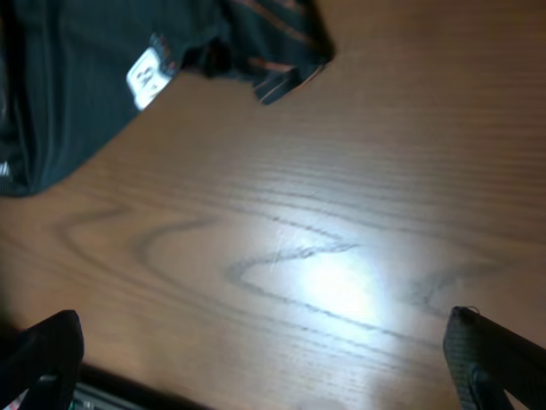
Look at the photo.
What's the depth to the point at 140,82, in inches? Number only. 10.9
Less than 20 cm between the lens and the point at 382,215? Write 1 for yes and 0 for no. 0
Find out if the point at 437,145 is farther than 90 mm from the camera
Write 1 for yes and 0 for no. 1
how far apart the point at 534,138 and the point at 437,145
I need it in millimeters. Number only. 48
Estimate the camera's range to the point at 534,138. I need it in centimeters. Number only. 20.2
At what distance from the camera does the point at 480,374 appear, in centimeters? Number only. 8.1
